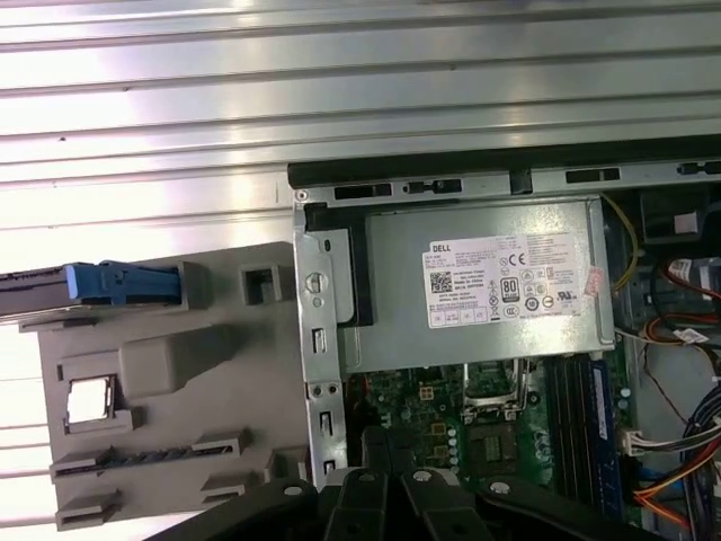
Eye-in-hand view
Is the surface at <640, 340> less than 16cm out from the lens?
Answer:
no
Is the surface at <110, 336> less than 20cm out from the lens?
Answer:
no
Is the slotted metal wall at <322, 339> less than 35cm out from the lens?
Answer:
yes
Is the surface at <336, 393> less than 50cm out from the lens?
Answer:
yes
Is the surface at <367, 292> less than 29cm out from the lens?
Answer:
yes
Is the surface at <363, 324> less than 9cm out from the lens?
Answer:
no
